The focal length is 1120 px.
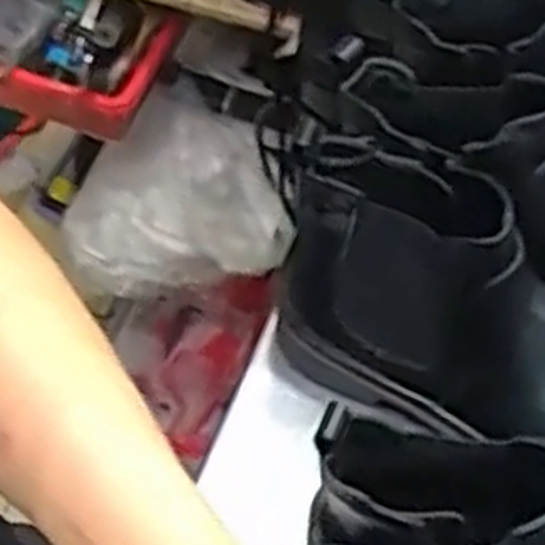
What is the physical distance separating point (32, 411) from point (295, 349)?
313 millimetres

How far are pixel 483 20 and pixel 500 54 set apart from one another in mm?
36

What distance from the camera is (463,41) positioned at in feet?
2.125

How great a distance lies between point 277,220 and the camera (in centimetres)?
108.9

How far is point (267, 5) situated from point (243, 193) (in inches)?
8.24

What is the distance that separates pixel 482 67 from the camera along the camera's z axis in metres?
0.639

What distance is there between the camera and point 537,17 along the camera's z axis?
64.5 cm

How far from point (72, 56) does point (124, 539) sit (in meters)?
0.724

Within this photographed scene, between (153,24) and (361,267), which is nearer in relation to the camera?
(361,267)

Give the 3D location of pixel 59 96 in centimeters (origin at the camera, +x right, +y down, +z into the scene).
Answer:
(-19.1, -15.9, 100.3)

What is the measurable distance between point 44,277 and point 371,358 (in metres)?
0.272

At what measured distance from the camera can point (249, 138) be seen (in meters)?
1.103

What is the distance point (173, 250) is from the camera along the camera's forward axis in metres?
1.156

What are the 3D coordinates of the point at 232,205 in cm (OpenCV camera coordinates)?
(-4.0, -6.7, 111.5)

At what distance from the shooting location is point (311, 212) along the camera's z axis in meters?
0.597

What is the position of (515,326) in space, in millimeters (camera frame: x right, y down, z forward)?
(128, 28, 591)

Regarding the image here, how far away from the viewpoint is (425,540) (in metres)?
0.486

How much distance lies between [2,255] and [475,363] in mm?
284

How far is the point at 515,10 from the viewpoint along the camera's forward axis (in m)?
0.656
